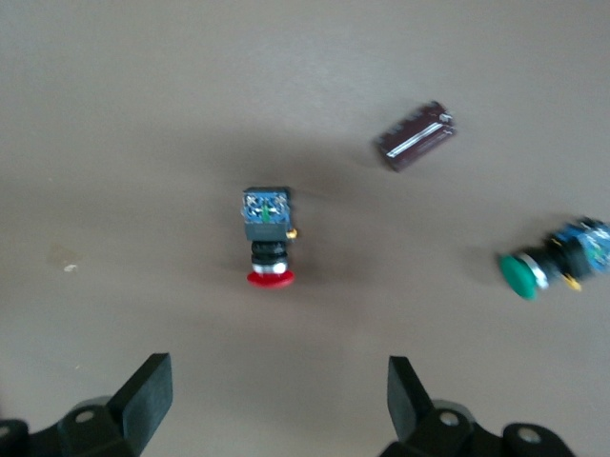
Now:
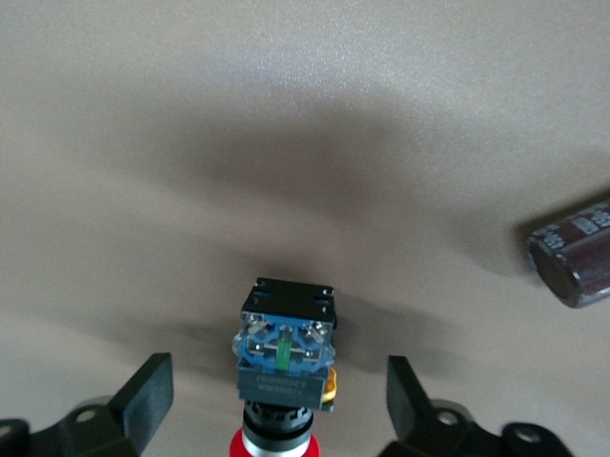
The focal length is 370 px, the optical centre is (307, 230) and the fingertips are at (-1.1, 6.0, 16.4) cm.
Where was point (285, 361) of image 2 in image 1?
[267, 216]
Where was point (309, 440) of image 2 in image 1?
[286, 265]
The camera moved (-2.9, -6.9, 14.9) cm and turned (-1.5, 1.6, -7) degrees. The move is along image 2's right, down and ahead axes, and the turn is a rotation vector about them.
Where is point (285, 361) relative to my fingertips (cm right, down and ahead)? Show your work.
In image 1: (267, 216)
Lens distortion: small
Without the rotation = (267, 216) rotated by (1.5, -1.6, 7) degrees = (259, 201)
Parallax in y = 201 − 361 = -160 px
Pixels from centre = 201 − 230 = -29 px
Depth = (focal length × move down − pixels from centre × move ahead) / parallax = (370 × (-6.9) − (-29) × 14.9) / (-160) = (-2553 − (-432.1)) / (-160) = -2120.9 / (-160) = 13.3 cm
Right of the camera = (x − centre x) × depth / focal length = (285 − 307) × 13.3 / 370 = -0.8 cm
Down from the camera = (y − centre y) × depth / focal length = (361 − 230) × 13.3 / 370 = 4.7 cm
Offset = (right, down, depth) − fingertips = (-0.8, 4.7, 13.3) − (-1.1, 6.0, 16.4) = (0.3, -1.3, -3.1) cm
Between the fingers? maybe
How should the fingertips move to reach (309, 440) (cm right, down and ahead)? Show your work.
In image 1: (286, 265)
Lens distortion: small
Without the rotation = (286, 265) rotated by (1.5, -1.6, 7) degrees = (272, 252)
Parallax in y = 252 − 440 = -188 px
Pixels from centre = 252 − 230 = 22 px
Depth = (focal length × move down − pixels from centre × move ahead) / parallax = (370 × (-6.9) − 22 × 14.9) / (-188) = (-2553 − 327.8) / (-188) = -2880.8 / (-188) = 15.3 cm
Right of the camera = (x − centre x) × depth / focal length = (309 − 307) × 15.3 / 370 = 0.1 cm
Down from the camera = (y − centre y) × depth / focal length = (440 − 230) × 15.3 / 370 = 8.7 cm
Offset = (right, down, depth) − fingertips = (0.1, 8.7, 15.3) − (-1.1, 6.0, 16.4) = (1.2, 2.7, -1.1) cm
Between the fingers? no
